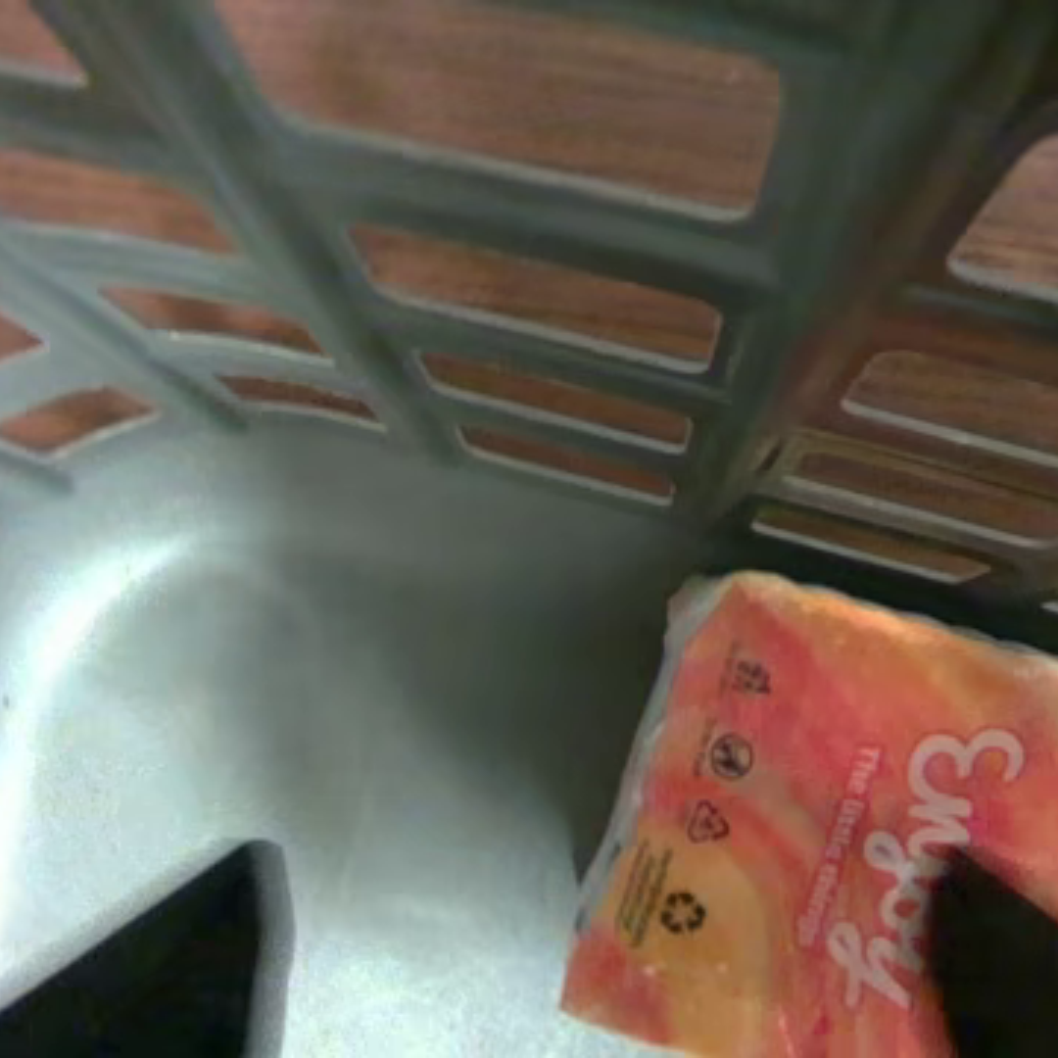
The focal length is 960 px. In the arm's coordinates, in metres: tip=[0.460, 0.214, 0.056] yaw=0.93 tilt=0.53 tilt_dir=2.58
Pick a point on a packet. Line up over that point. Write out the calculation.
Packet: at (862, 739)
Where the gripper would land: (595, 829)
Offset right in the picture ≈ 0.030 m
Offset up in the picture ≈ 0.012 m
Picture right, in the arm's axes = (cos(yaw), sin(yaw)) = (cos(0.93), sin(0.93)) = (0.598, 0.802)
Picture up, in the arm's axes = (-sin(yaw), cos(yaw)) = (-0.802, 0.598)
Move = offset right · picture right + offset up · picture up = 0.030 · (0.598, 0.802) + 0.012 · (-0.802, 0.598) = (0.008, 0.031) m
Goal = tip + move = (0.460, 0.214) + (0.008, 0.031) = (0.468, 0.245) m
Distance to move = √(0.008² + 0.031²) = 0.032 m
Lined up already (within 0.02 m)? 0.032 ≥ 0.02, so no
